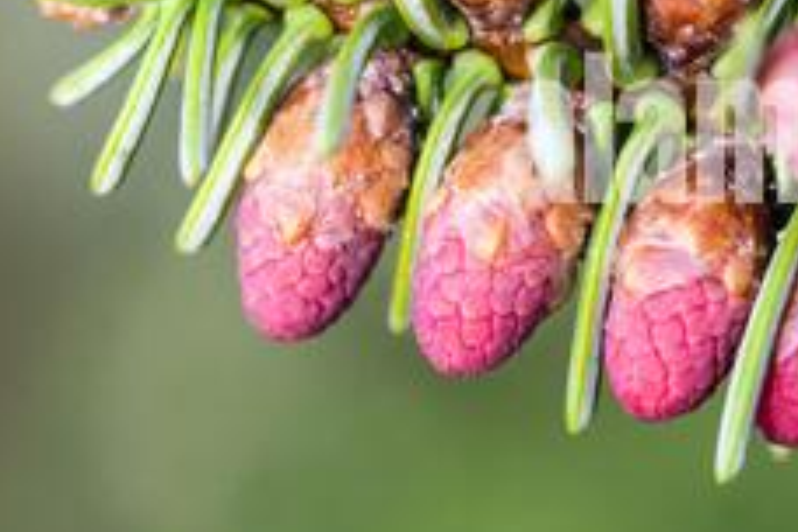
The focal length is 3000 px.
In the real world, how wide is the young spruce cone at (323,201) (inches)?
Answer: 0.2 inches.
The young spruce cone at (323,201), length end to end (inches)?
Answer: 0.5 inches.
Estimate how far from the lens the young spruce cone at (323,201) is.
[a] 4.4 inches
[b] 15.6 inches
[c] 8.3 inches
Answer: [a] 4.4 inches
